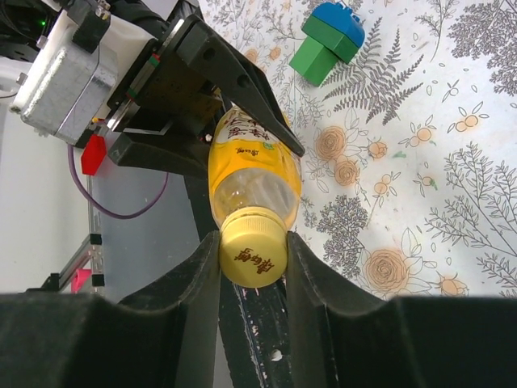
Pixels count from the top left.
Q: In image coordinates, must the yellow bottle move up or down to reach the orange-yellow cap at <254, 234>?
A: down
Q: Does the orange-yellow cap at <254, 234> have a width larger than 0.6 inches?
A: yes
